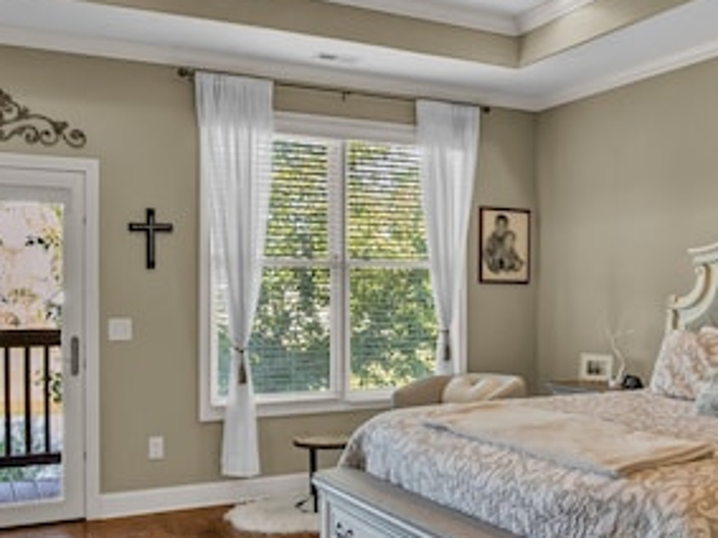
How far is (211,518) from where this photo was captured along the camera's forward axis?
488cm

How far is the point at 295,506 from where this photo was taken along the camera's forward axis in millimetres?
5040

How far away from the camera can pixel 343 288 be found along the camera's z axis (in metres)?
5.67

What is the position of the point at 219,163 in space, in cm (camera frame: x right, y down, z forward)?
(-81, -62, 520)

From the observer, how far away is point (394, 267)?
5.82 m

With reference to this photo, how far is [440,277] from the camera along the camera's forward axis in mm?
5854

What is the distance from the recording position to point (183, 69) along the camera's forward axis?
5.19 m

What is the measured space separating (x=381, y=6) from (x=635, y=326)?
2481 millimetres

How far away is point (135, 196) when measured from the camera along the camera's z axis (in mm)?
5096

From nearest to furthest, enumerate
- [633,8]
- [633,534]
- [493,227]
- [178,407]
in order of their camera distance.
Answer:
[633,534]
[633,8]
[178,407]
[493,227]

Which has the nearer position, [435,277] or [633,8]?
[633,8]

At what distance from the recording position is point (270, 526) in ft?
15.3

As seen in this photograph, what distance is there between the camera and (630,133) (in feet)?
17.6

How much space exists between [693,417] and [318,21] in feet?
9.32

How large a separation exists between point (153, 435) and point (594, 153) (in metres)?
3.34

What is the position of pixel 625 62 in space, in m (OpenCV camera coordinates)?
(1.63, -1.26, 5.14)

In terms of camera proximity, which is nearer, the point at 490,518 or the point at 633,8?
the point at 490,518

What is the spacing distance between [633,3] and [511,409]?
88.1 inches

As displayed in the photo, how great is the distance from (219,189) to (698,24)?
2835 mm

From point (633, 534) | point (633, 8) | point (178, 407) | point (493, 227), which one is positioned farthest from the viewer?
point (493, 227)

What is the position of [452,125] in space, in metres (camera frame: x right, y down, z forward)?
(0.66, -0.98, 5.87)

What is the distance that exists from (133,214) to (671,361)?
3122mm
